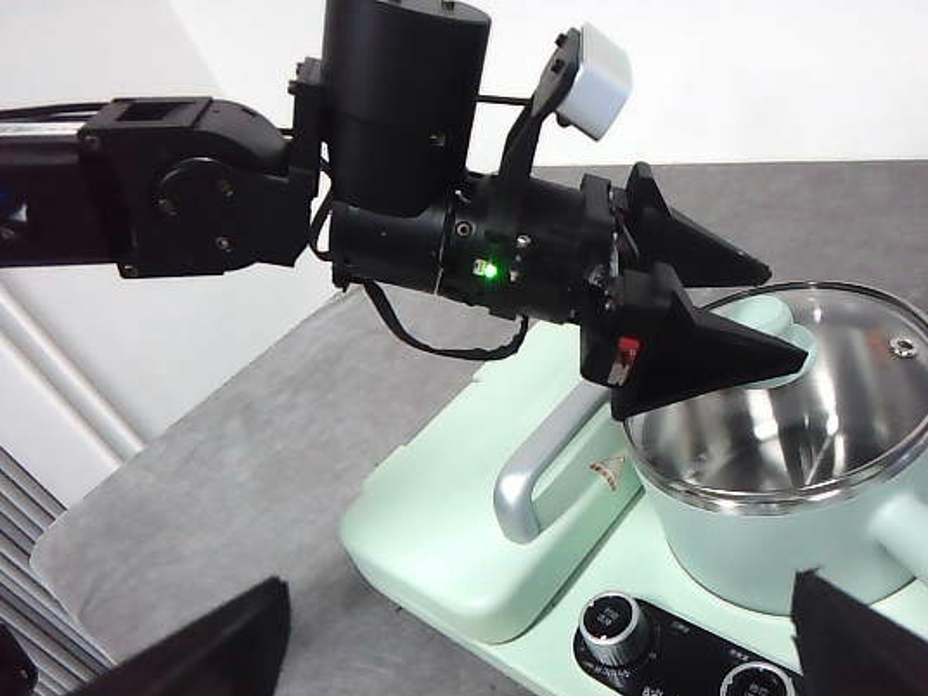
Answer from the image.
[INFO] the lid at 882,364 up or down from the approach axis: Down.
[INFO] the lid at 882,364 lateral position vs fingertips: Right 16.7 centimetres.
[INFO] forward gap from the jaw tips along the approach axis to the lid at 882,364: 26.1 centimetres.
